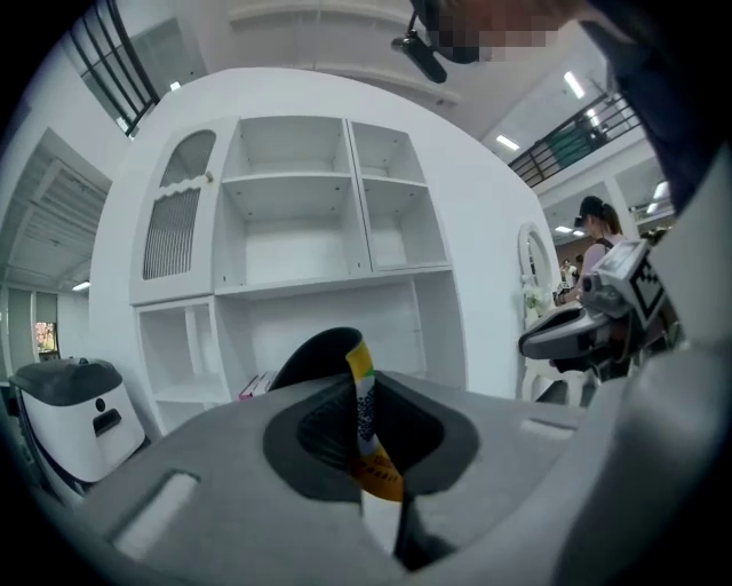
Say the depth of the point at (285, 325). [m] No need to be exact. 0.62 metres.
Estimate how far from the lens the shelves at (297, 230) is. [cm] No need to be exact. 64 centimetres.
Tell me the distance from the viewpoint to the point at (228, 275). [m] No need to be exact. 0.41 metres.
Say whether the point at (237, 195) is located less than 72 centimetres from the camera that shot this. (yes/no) Yes.
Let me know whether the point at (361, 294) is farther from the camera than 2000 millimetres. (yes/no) No.
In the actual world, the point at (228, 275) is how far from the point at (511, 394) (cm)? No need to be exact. 165 centimetres.
